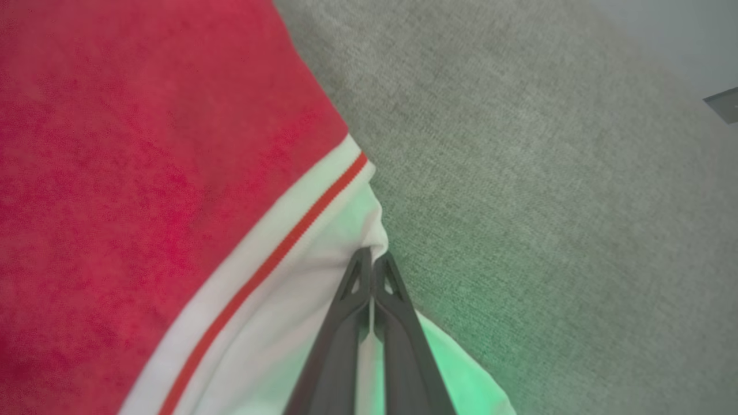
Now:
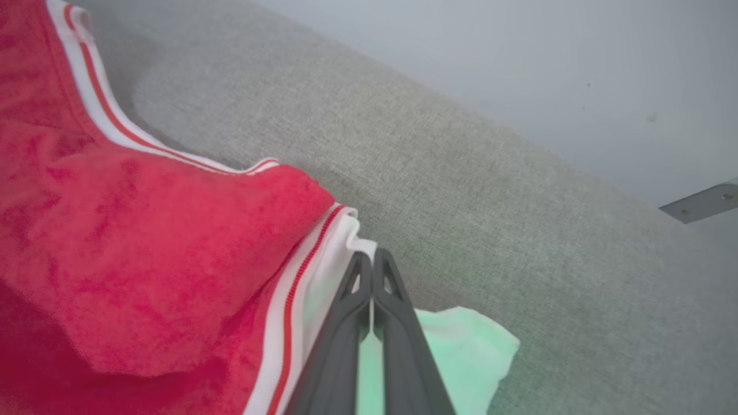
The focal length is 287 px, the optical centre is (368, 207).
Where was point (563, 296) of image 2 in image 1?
[587, 178]
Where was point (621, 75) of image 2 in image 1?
out of view
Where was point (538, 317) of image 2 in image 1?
[556, 201]
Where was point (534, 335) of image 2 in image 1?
[547, 222]
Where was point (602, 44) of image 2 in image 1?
out of view
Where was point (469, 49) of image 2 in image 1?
out of view
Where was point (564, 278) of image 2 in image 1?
[592, 156]
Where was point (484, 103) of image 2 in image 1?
out of view
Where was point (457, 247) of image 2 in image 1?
[467, 106]
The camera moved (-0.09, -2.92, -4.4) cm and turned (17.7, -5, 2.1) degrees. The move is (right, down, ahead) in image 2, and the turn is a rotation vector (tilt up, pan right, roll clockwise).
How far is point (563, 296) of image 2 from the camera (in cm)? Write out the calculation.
In image 1: (587, 178)
Lens distortion: small
Without the rotation = (587, 178) rotated by (-17.7, 5, -2.1) degrees = (633, 260)
Shift in x = 633 - 563 = 70 px
Pixels from centre = 633 - 368 = 265 px
Depth = (focal length * move right - pixels from centre * move ahead) / shift = (287 * (-0.09) - 265 * (-4.4)) / 70 = (-25.83 - (-1166)) / 70 = 1140.17 / 70 = 16.3 cm
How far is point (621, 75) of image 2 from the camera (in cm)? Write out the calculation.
In image 1: out of view, so can't triangulate
Depth by eye ~ 24.6 cm
